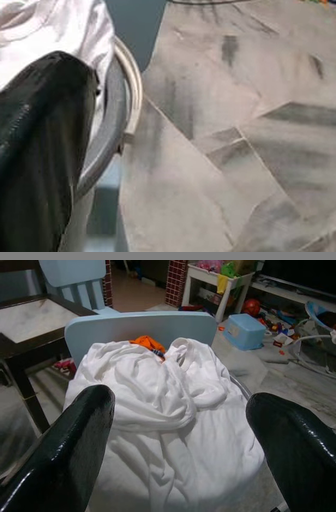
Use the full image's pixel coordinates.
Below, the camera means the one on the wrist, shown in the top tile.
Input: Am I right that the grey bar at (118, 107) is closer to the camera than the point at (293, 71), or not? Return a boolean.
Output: True
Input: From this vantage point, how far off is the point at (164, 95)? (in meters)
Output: Approximately 1.279m
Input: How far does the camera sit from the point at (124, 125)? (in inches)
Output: Approximately 15.6in
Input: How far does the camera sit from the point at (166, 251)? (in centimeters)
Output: Approximately 97.6cm
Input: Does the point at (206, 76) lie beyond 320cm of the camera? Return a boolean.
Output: False
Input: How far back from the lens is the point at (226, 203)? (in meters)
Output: Approximately 1.066m
